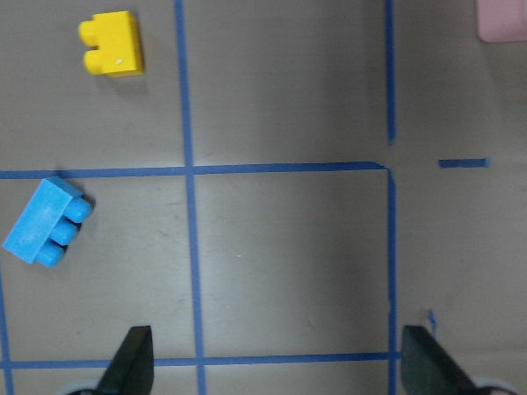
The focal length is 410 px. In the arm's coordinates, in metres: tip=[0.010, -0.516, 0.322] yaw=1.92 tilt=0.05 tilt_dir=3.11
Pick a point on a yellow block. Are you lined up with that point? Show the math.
Yellow block: at (111, 32)
Where the gripper would land: (255, 217)
Error right in the image ~ -0.149 m
Error up in the image ~ 0.208 m
Image right, in the arm's axes = (cos(yaw), sin(yaw)) = (cos(1.92), sin(1.92)) = (-0.342, 0.940)
Image up, in the arm's axes = (-sin(yaw), cos(yaw)) = (-0.940, -0.342)
Move = error right * image right + error up * image up = -0.149 * (-0.342, 0.940) + 0.208 * (-0.940, -0.342) = (-0.145, -0.211) m
Target = tip + move = (0.010, -0.516) + (-0.145, -0.211) = (-0.135, -0.727) m
Distance to move = sqrt((-0.145)**2 + (-0.211)**2) = 0.256 m
Lined up (within 0.02 m)? 0.256 >= 0.02, so no
